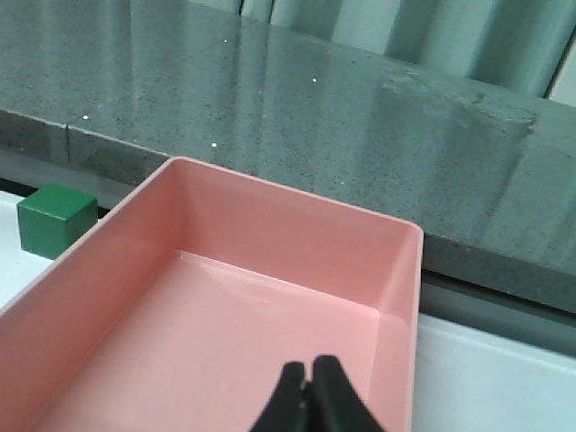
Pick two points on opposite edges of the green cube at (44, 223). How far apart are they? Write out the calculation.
Real size ≈ 7.0 cm
Opposite edges: (21, 244), (80, 192)
Size in pixels = √((80 - 21)² + (244 - 192)²) = 79 px
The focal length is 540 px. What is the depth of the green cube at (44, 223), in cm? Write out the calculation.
Distance from the camera = focal length × real size / size in pixels = 540 × 7.0 / 79 = 47.8 cm
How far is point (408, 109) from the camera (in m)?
0.790
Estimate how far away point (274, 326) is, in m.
0.486
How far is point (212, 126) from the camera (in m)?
0.596
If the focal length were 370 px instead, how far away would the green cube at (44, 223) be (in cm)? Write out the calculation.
Distance from the camera = focal length × real size / size in pixels = 370 × 7.0 / 79 = 32.8 cm
